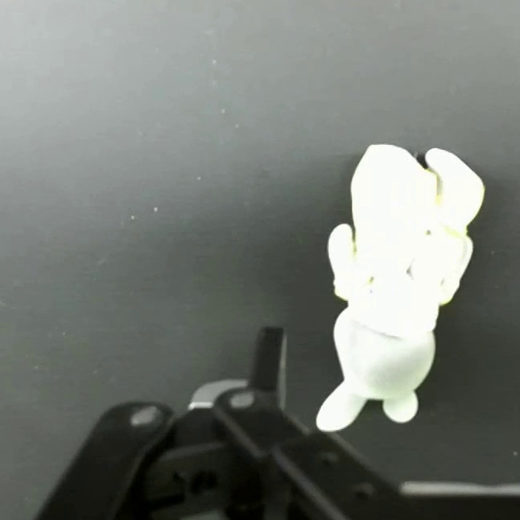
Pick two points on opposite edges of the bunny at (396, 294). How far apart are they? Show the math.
True size ≈ 3.9 cm
Edges: (332, 272), (438, 309)
Apparent size = √((438 - 332)² + (309 - 272)²) = 112 px
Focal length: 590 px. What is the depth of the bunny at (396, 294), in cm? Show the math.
Depth = focal length × true size / apparent size = 590 × 3.9 / 112 = 20.5 cm
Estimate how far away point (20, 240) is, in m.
0.213
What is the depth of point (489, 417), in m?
0.228
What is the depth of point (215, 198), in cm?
20.4
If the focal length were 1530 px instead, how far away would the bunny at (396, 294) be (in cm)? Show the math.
Depth = focal length × true size / apparent size = 1530 × 3.9 / 112 = 53.3 cm
